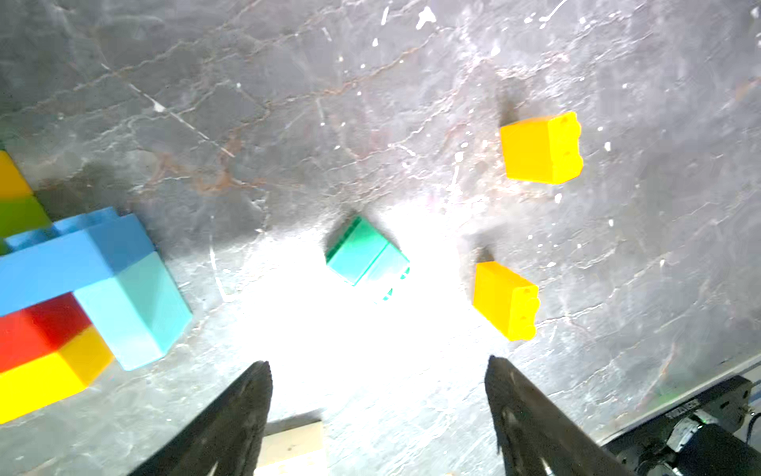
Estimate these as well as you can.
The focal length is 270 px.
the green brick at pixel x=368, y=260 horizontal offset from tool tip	left: 0.6 cm
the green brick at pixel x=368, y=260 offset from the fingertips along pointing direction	6.1 cm
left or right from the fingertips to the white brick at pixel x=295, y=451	left
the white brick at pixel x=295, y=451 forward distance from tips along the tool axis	2.5 cm
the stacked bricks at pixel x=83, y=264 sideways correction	left: 11.3 cm
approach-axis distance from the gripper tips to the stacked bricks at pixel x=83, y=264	2.2 cm
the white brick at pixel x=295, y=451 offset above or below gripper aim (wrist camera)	down: 10.0 cm
